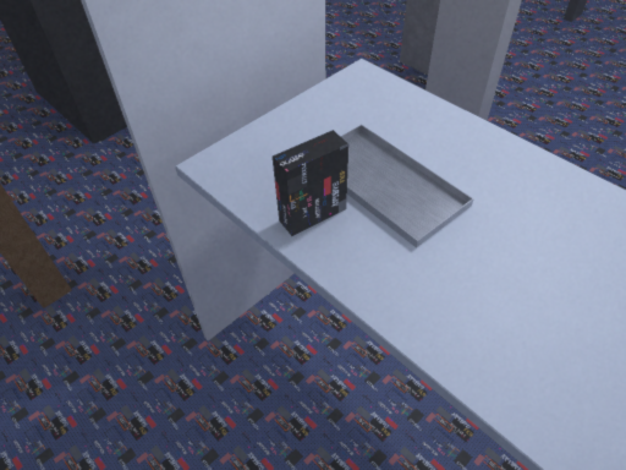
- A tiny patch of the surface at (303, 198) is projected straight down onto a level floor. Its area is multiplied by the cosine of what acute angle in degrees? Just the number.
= 90
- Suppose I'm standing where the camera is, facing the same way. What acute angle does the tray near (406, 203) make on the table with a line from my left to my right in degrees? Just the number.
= 50
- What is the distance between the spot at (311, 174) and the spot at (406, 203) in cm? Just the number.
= 23.6
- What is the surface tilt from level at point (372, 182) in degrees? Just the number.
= 0
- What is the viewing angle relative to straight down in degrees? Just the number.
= 41
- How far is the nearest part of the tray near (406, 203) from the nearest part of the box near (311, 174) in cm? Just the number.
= 2.4
